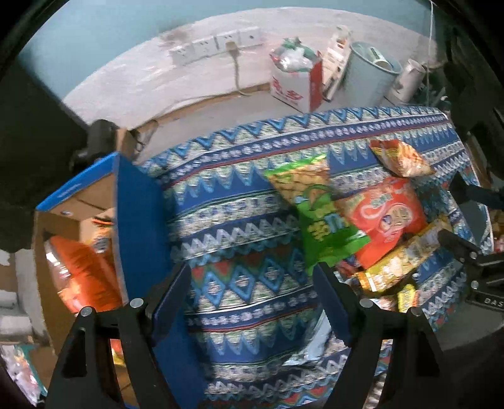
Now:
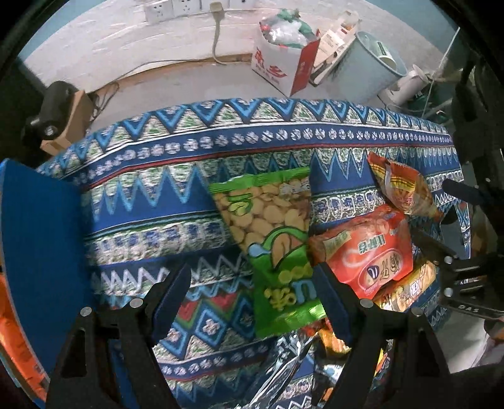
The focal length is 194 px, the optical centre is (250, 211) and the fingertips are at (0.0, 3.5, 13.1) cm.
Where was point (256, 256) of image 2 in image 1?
[299, 202]
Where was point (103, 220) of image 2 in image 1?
[187, 203]
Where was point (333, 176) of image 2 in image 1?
[345, 160]
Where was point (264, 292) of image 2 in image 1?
[307, 228]
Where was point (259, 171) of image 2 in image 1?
[294, 162]
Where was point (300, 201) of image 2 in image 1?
[322, 172]
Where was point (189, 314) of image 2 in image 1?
[256, 262]
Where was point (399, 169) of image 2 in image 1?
[390, 143]
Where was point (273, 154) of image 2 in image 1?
[301, 151]
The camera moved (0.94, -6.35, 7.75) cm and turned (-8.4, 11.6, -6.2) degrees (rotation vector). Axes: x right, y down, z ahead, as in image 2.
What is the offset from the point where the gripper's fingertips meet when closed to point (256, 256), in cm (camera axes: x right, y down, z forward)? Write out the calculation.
Match in image 1: (299, 202)
Lens distortion: small
With the camera's turn undone = (299, 202) rotated by (8.4, -11.6, 6.2) degrees = (261, 177)
Parallax in y = 177 - 256 = -79 px
Pixels from centre = 177 - 211 = -34 px
Depth = (focal length * move down - pixels from centre * move ahead) / parallax = (194 * (-6.35) - (-34) * 7.75) / (-79) = (-1231.9 - (-263.5)) / (-79) = -968.4 / (-79) = 12.3 cm
Right of the camera = (x - centre x) * depth / focal length = (256 - 250) * 12.3 / 194 = 0.4 cm
Down from the camera = (y - centre y) * depth / focal length = (256 - 211) * 12.3 / 194 = 2.9 cm
Offset = (right, down, depth) - fingertips = (0.4, 2.9, 12.3) - (0.0, 3.5, 13.1) = (0.4, -0.6, -0.8) cm
Between the fingers? yes
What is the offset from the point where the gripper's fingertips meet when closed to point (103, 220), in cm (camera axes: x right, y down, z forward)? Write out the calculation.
Match in image 1: (187, 203)
Lens distortion: large, but it has little effect on this depth
With the camera's turn undone = (187, 203) rotated by (8.4, -11.6, 6.2) degrees = (141, 162)
Parallax in y = 162 - 220 = -58 px
Pixels from centre = 162 - 211 = -49 px
Depth = (focal length * move down - pixels from centre * move ahead) / parallax = (194 * (-6.35) - (-49) * 7.75) / (-58) = (-1231.9 - (-379.75)) / (-58) = -852.15 / (-58) = 14.7 cm
Right of the camera ~ -14.3 cm
Down from the camera ~ 0.8 cm
Offset = (right, down, depth) - fingertips = (-14.3, 0.8, 14.7) - (0.0, 3.5, 13.1) = (-14.3, -2.7, 1.6) cm
Between the fingers? no
